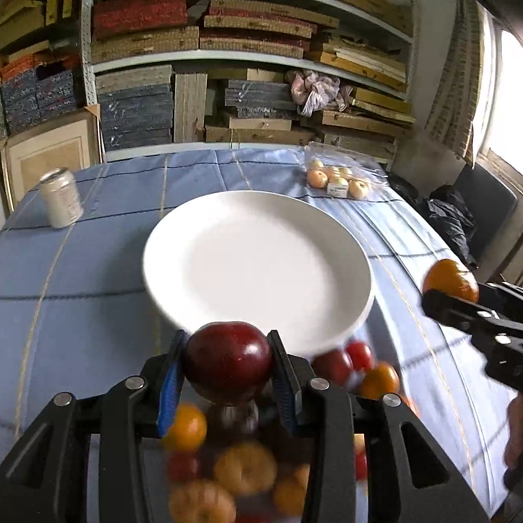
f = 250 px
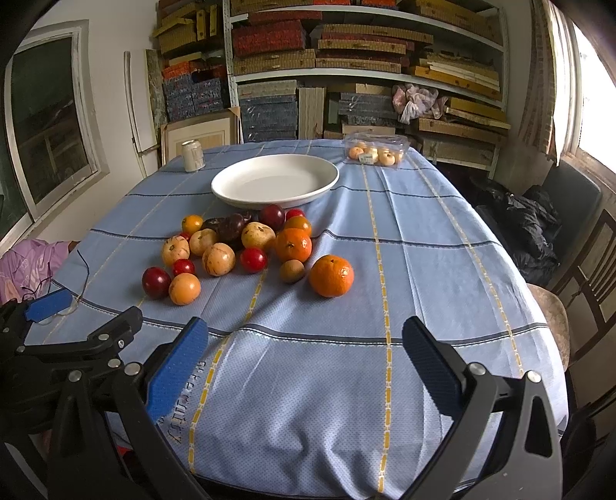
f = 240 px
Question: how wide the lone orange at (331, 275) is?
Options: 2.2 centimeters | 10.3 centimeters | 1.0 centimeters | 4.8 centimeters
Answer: 4.8 centimeters

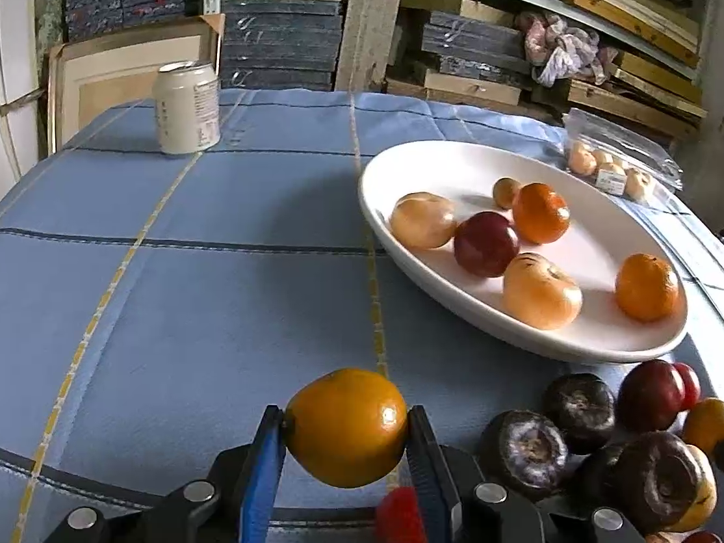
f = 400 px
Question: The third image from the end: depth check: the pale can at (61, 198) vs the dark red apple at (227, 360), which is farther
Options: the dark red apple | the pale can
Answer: the pale can

